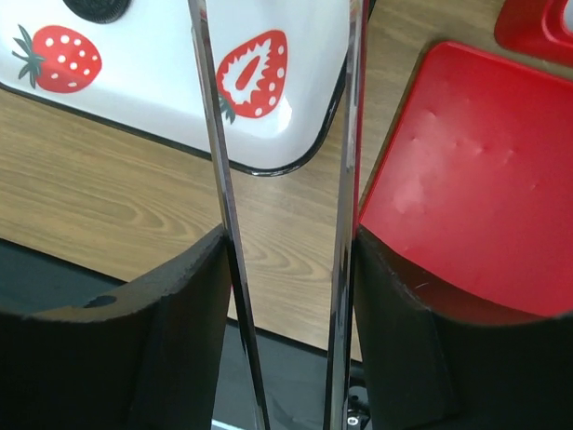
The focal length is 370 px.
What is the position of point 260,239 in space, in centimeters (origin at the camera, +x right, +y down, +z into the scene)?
(-2.0, 2.0, 29.3)

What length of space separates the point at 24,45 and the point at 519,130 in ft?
1.14

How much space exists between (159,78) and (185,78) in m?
0.02

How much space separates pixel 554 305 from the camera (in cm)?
27.8

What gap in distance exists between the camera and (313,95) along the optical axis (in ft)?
0.79

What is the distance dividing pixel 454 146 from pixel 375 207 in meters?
0.07

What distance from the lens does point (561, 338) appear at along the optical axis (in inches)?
1.36

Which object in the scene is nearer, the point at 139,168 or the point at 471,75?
the point at 471,75

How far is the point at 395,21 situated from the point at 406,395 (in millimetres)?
224

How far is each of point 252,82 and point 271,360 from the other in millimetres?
238

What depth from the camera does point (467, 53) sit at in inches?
8.83

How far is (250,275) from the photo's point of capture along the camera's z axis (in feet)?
1.00

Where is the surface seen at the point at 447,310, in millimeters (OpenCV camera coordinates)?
(30, 18, 66)

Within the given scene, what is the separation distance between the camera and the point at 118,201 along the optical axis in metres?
0.30

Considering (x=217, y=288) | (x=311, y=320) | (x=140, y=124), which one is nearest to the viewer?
(x=217, y=288)

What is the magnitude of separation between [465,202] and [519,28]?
0.370 ft

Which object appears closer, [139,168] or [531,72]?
[531,72]

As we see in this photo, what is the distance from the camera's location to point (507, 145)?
0.24 m

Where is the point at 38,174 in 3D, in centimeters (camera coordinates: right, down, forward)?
(-20.4, -3.3, 29.8)

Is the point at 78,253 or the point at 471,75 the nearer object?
the point at 471,75

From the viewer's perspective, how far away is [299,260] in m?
0.29

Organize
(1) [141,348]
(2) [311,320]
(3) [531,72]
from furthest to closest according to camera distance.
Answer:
(2) [311,320] > (3) [531,72] > (1) [141,348]

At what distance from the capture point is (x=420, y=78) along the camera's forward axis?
232 millimetres
